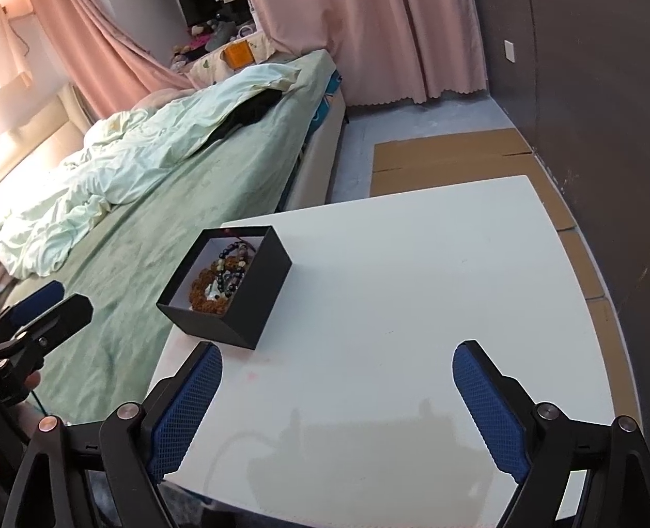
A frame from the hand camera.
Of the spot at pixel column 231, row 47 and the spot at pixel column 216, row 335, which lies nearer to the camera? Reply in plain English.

Should be the spot at pixel column 216, row 335.

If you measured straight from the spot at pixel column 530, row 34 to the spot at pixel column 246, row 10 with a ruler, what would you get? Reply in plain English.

250.1 cm or so.

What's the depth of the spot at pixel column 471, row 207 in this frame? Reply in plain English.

Roughly 32.7 cm from the viewpoint.

